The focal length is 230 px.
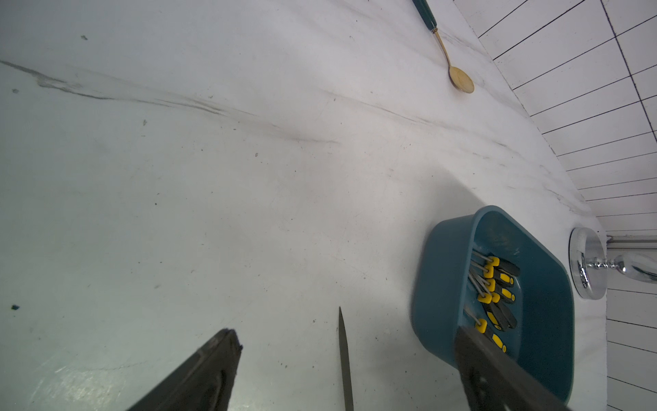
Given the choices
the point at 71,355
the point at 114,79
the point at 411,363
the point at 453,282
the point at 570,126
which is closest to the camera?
the point at 71,355

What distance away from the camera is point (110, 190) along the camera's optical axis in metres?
0.14

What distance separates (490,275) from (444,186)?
0.13 meters

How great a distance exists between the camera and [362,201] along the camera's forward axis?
23.9 cm

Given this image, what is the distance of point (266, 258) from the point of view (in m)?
0.18

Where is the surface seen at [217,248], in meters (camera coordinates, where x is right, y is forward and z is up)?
(-0.089, 0.168, -0.028)

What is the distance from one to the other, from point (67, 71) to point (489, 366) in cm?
25.7

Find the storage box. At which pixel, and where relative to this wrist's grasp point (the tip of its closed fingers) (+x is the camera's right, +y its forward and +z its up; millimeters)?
(444, 256), offset (110, 146, 2)

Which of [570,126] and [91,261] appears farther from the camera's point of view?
[570,126]

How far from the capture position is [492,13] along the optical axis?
389 mm

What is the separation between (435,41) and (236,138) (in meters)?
0.33

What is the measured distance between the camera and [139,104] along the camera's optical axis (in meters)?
0.15

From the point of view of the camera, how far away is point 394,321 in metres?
0.24

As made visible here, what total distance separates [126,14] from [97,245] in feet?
0.48

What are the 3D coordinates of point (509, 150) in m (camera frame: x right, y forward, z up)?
(0.308, 0.419, 0.095)

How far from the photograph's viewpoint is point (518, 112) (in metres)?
0.46

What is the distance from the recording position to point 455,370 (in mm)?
281

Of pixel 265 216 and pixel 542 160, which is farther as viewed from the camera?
pixel 542 160
